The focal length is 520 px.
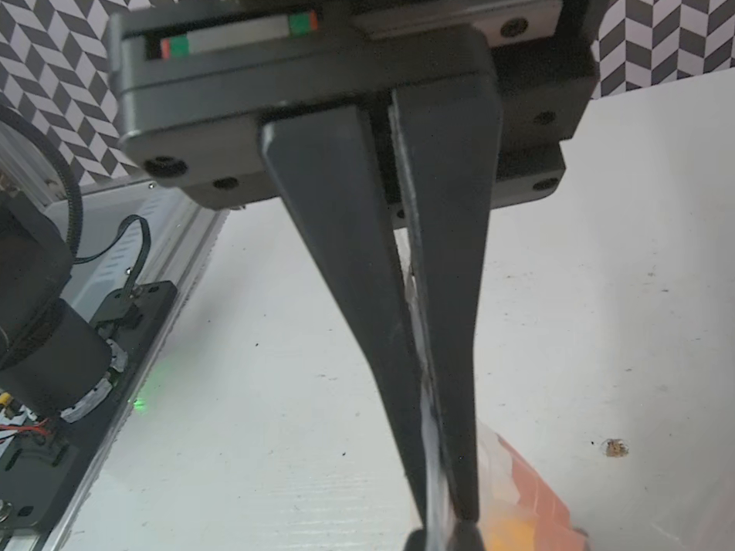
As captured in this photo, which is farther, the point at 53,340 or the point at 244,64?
the point at 53,340

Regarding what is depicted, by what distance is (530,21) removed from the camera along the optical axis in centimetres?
10.9

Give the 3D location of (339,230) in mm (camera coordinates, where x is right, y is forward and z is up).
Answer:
(-5, 103, 8)

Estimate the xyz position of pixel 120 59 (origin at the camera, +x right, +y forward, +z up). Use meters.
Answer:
(-0.050, 0.107, 0.041)

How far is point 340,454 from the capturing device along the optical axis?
0.31 meters

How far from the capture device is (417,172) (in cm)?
10.2

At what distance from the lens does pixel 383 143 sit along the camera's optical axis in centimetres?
11.1

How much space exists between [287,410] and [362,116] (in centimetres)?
27.0

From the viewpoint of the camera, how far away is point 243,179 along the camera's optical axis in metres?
0.11

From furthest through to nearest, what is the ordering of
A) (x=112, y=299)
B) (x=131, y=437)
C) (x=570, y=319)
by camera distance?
1. (x=112, y=299)
2. (x=131, y=437)
3. (x=570, y=319)

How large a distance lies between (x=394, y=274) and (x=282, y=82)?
4.2 centimetres

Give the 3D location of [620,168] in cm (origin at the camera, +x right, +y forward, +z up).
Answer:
(20.7, 40.9, 8.2)

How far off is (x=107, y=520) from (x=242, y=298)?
17.1 cm

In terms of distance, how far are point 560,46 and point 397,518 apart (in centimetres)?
23.5

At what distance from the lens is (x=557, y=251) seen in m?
0.36

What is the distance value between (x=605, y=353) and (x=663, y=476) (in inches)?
2.84

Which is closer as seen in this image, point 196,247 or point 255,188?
point 255,188

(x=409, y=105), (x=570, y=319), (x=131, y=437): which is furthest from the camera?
(x=131, y=437)

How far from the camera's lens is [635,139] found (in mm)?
431

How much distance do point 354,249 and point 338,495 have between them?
225 mm

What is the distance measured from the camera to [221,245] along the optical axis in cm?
50.1

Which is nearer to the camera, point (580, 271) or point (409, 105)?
point (409, 105)

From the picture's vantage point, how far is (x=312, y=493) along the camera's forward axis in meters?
0.30
